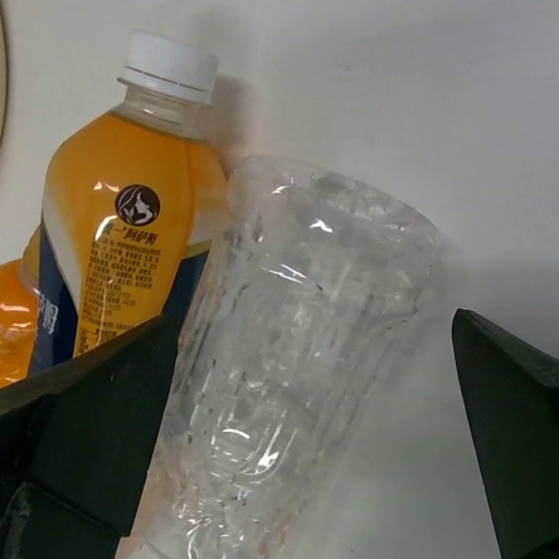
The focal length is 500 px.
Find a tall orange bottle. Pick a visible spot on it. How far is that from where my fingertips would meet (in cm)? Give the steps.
Where the fingertips would meet: at (314, 325), depth ≈ 14.9 cm
Tall orange bottle: at (135, 186), depth ≈ 15.3 cm
Forward = object depth - fingertip depth = 15.3 - 14.9 = 0.4 cm
Right of the fingertips ≈ -5.6 cm
Down from the fingertips ≈ -4.2 cm
Total distance = √(forward² + right² + down²) = √(0.4² + (-5.6)² + (-4.2)²) = 7.0 cm
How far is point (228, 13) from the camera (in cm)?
19.0
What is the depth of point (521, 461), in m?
0.098
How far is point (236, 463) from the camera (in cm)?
18.7
